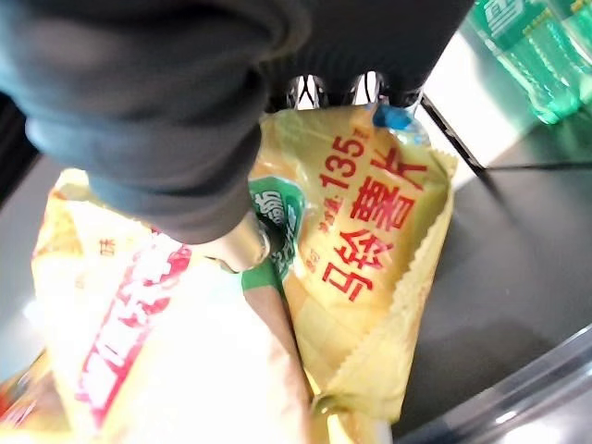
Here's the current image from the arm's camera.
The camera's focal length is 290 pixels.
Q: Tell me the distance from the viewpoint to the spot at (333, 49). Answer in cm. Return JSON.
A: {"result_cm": 6.8}
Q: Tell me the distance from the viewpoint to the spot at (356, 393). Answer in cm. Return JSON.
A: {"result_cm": 9.7}
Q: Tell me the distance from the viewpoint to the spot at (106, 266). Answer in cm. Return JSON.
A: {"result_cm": 11.8}
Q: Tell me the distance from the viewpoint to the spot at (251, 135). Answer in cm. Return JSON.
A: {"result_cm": 6.0}
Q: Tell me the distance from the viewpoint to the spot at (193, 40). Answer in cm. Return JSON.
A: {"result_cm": 3.9}
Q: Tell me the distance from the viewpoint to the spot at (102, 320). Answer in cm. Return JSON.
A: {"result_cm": 11.2}
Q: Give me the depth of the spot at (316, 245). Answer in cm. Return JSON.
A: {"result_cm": 9.9}
